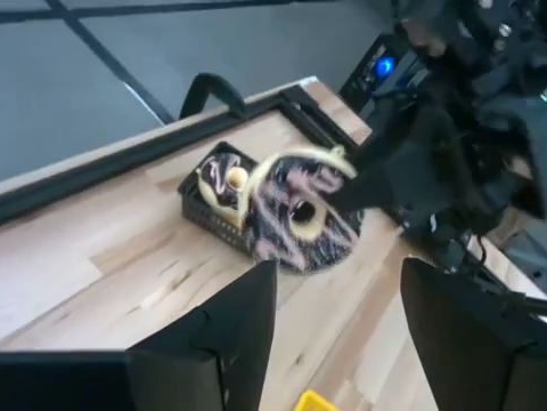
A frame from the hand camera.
Determine whether the gripper is lined up with the packet seen at column 291, row 211 to a tolerance of 1.8 centimeters. Yes or no? No.
Tell me the along-axis distance from the gripper's tips to the packet seen at column 291, row 211. Only counting the approach direction, the packet seen at column 291, row 211 is forward of the fingertip plane by 11.5 centimeters.
